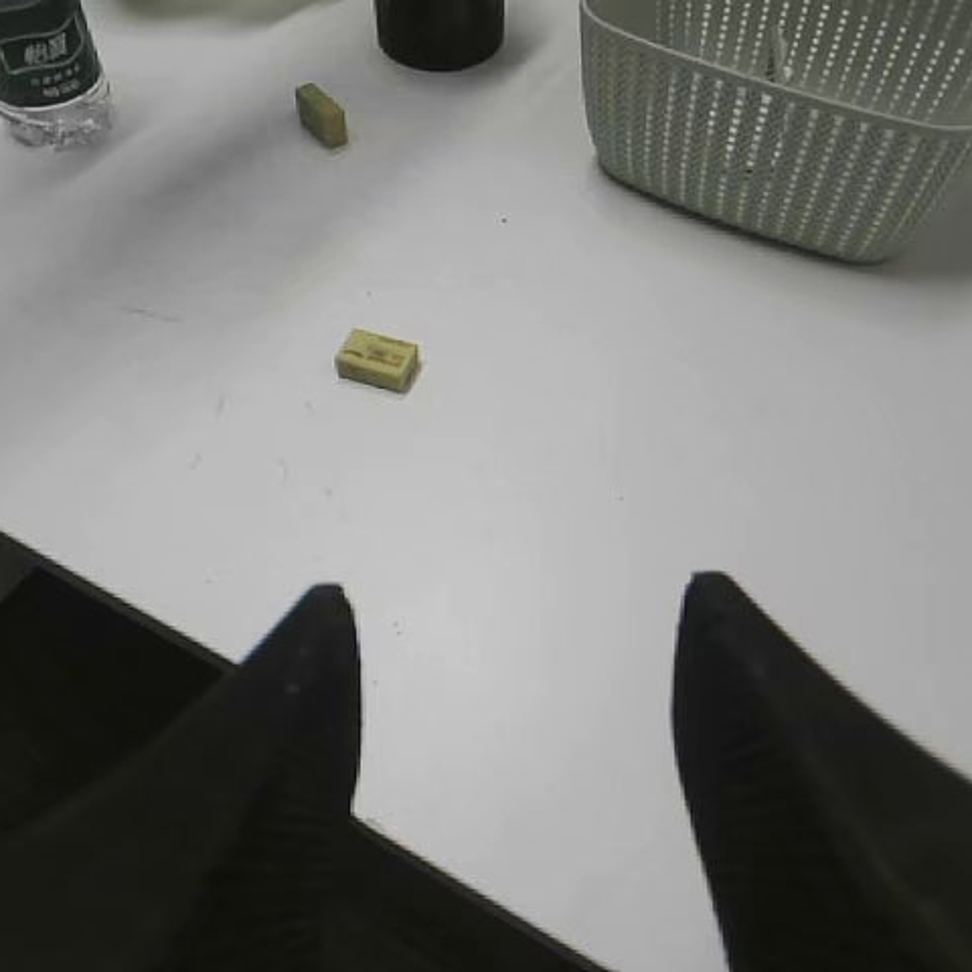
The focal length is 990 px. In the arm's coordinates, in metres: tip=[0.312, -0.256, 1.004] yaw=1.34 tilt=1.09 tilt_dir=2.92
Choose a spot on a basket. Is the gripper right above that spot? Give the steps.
Basket: at (806, 122)
Going straight down, the gripper lands: below the picture
Error right in the picture ≈ 0.130 m
Error up in the picture ≈ 0.326 m
Picture right, in the arm's axes = (cos(yaw), sin(yaw)) = (cos(1.34), sin(1.34)) = (0.229, 0.973)
Picture up, in the arm's axes = (-sin(yaw), cos(yaw)) = (-0.973, 0.229)
Move = error right × picture right + error up × picture up = 0.130 × (0.229, 0.973) + 0.326 × (-0.973, 0.229) = (-0.287, 0.201) m
Target = tip + move = (0.312, -0.256) + (-0.287, 0.201) = (0.025, -0.055) m
Distance to move = √((-0.287)² + 0.201²) = 0.350 m
Lined up (within 0.02 m)? 0.350 ≥ 0.02, so no
